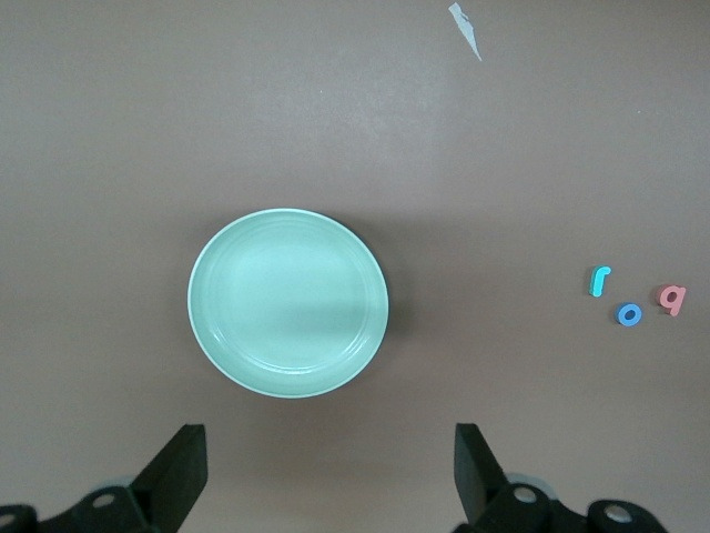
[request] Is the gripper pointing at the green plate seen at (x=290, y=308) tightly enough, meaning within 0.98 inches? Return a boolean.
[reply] False
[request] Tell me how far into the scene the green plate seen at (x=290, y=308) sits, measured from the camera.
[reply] 17.6 inches.
